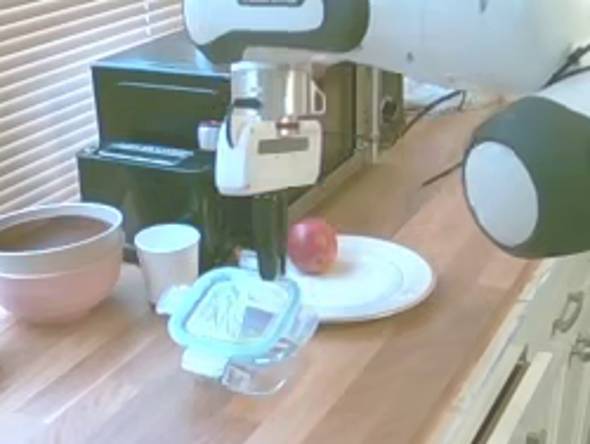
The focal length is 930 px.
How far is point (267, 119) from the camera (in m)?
0.963
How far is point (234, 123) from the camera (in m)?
0.926
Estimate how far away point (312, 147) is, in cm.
106.2
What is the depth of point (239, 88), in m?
0.974
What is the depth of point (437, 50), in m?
0.671
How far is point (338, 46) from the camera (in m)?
0.719
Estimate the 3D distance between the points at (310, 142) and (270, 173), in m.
0.111
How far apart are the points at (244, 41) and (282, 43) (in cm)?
5.2
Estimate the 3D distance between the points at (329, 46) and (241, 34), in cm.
11.0
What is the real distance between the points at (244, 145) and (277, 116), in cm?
7.2
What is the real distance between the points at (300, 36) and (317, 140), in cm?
32.3
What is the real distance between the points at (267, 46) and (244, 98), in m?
0.183
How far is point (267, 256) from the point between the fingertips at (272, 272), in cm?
2.2
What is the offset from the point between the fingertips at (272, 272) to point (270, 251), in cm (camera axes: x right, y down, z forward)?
-0.4, -2.3, -1.6
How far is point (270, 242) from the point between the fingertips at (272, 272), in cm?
3.9
